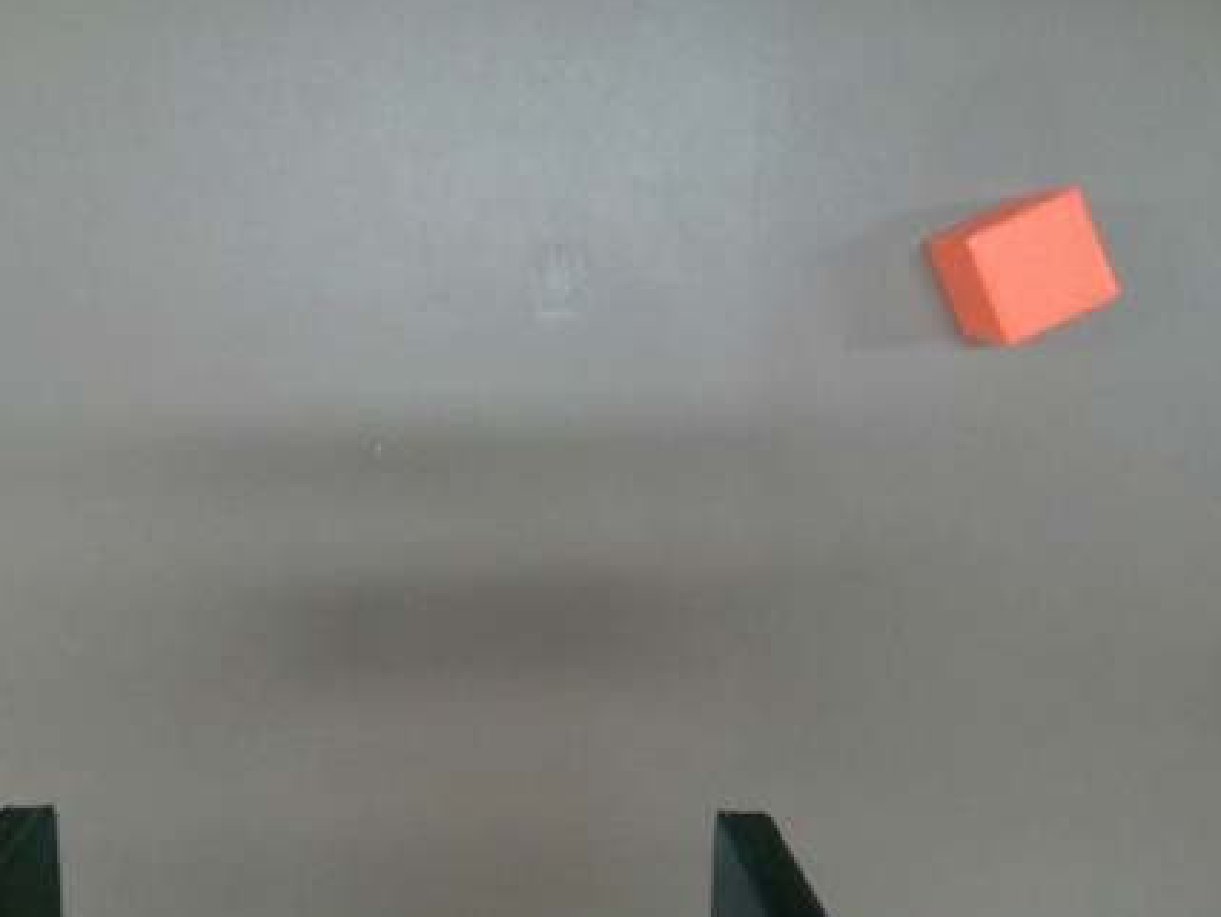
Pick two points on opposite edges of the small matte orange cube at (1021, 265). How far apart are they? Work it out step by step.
Physical span ≈ 5.5 cm
Edge pixels: (997, 207), (1048, 329)
Apparent span = √((1048 − 997)² + (329 − 207)²) = 132 px
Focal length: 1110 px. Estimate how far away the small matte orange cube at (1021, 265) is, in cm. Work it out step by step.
Distance = focal length × physical span ÷ apparent span = 1110 × 5.5 ÷ 132 = 46.2 cm
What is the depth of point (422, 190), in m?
0.51
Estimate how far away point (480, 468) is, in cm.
52.6
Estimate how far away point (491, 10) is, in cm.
50.0
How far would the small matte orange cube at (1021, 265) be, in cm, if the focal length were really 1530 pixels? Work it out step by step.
Distance = focal length × physical span ÷ apparent span = 1530 × 5.5 ÷ 132 = 63.8 cm
